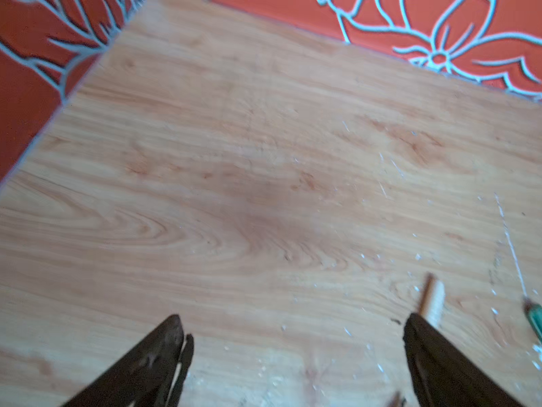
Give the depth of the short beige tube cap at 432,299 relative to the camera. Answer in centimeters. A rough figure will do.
23 centimeters from the camera.

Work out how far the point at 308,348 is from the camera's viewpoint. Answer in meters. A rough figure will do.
0.21 meters or so.

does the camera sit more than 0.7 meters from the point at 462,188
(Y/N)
N

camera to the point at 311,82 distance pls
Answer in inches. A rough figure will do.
13 inches, roughly.

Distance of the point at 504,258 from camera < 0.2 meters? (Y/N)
N

